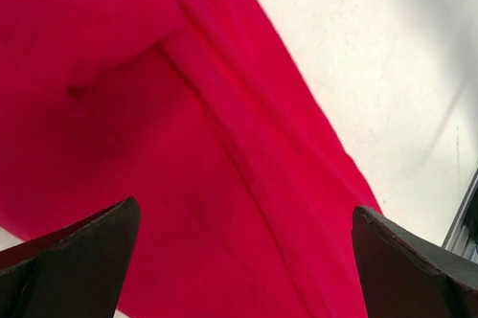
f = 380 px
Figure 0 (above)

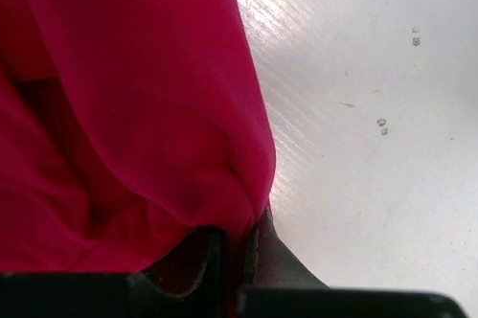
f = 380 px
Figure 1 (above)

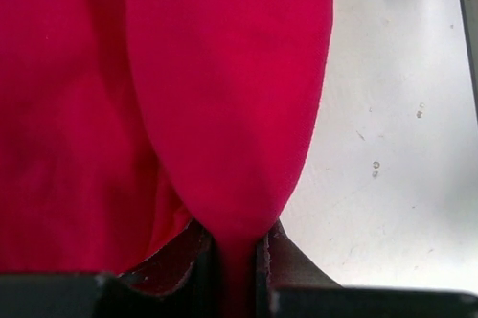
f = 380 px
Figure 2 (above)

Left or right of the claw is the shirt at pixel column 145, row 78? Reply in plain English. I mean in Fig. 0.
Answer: Should be left.
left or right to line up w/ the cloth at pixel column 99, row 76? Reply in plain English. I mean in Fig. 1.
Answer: Left.
